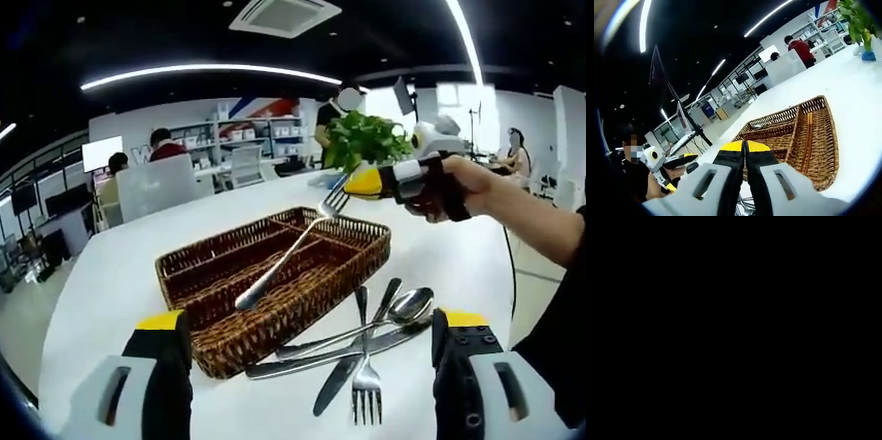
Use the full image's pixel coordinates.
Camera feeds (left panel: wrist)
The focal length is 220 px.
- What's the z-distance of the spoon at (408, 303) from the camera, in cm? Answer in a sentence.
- In this image, the depth of the spoon at (408, 303) is roughly 22.4cm.
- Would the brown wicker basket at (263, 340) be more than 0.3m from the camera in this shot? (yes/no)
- no
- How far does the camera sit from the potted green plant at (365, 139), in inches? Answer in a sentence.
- In camera coordinates, the potted green plant at (365, 139) has a depth of 26.0in.
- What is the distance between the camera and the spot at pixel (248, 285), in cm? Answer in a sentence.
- The distance from the camera to the spot at pixel (248, 285) is 27.6cm.
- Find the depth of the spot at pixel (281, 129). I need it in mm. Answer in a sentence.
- The range from the camera to the spot at pixel (281, 129) is 4956mm.
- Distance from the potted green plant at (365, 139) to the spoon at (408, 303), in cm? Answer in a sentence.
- The spoon at (408, 303) and the potted green plant at (365, 139) are 58.1cm apart.
